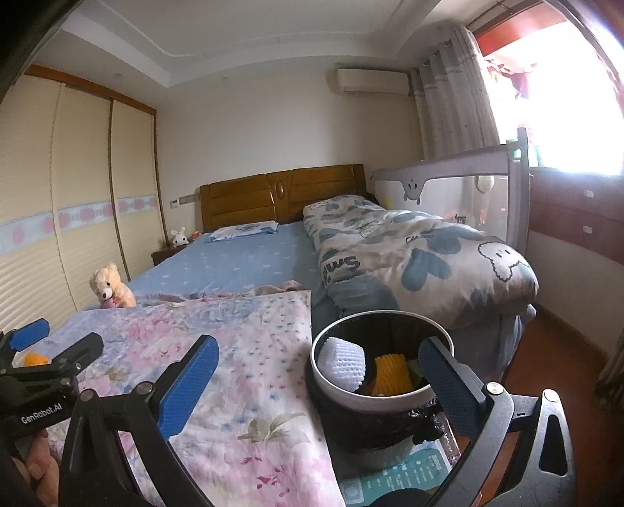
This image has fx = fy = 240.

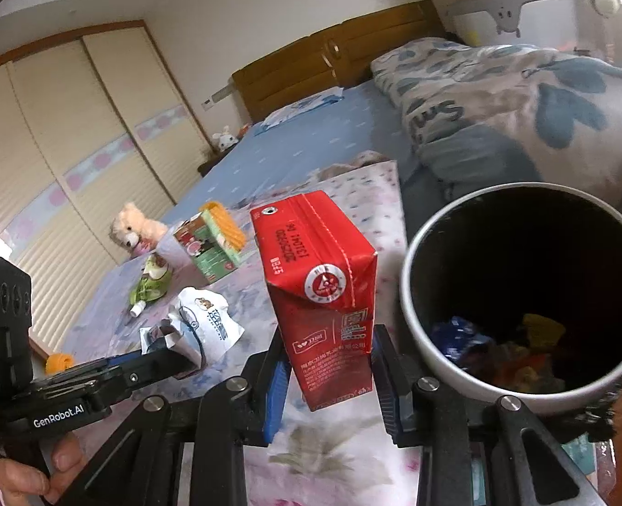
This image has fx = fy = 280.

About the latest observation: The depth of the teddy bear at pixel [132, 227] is 2ft.
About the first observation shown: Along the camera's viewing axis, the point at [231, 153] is 7ft out.
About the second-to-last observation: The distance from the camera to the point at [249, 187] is 8ft.
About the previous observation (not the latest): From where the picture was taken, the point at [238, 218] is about 8ft away.
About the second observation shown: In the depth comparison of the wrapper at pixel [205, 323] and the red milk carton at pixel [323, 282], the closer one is the red milk carton.
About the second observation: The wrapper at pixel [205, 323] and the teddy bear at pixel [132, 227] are 2ft apart.
